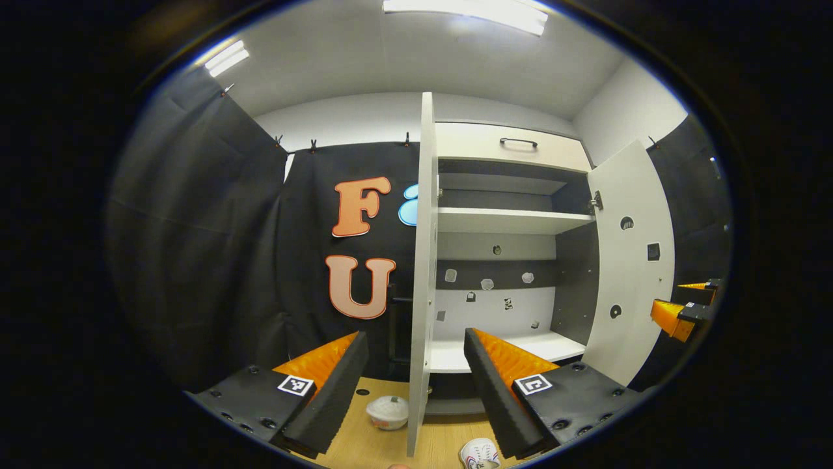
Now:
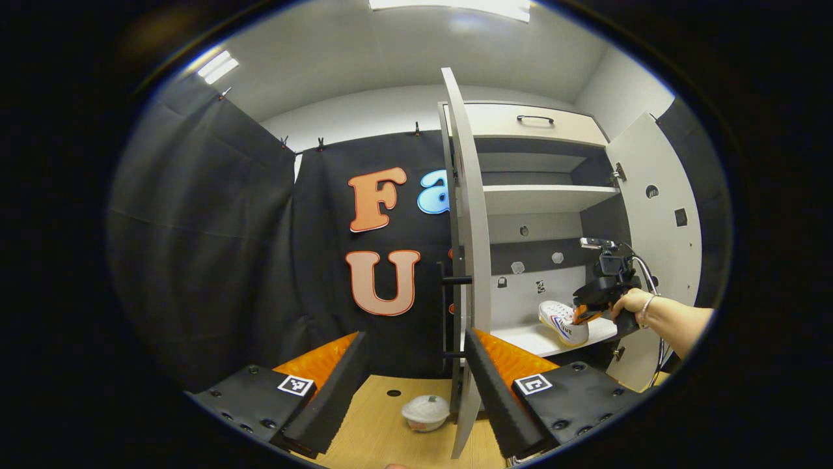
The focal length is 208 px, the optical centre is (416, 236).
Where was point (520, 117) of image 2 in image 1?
[504, 140]
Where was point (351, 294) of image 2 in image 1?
[328, 295]
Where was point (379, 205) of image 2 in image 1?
[361, 213]
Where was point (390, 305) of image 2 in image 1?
[364, 308]
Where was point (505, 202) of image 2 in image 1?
[477, 222]
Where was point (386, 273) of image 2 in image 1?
[362, 278]
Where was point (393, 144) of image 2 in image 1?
[382, 153]
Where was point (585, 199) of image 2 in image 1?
[559, 224]
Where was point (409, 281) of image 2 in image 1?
[384, 287]
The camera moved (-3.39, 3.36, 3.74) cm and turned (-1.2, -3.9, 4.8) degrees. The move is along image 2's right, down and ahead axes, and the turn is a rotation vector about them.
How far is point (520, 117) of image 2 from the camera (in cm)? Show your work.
Match in image 1: (504, 140)
Lens distortion: too large to triangulate
Depth ≈ 43.2 cm
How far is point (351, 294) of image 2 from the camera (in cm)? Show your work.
Match in image 1: (328, 295)
Lens distortion: too large to triangulate
Depth ≈ 85.2 cm
